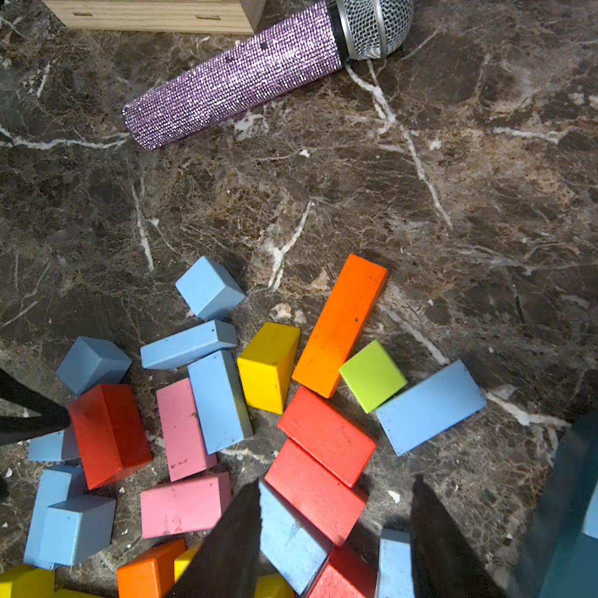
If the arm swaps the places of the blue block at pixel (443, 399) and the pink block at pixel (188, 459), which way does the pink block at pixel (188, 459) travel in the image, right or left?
right
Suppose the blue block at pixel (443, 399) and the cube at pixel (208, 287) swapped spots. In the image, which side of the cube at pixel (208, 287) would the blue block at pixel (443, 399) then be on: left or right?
left
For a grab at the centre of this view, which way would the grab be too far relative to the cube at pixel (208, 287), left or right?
right
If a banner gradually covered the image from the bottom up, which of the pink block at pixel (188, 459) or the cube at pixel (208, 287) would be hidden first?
the pink block
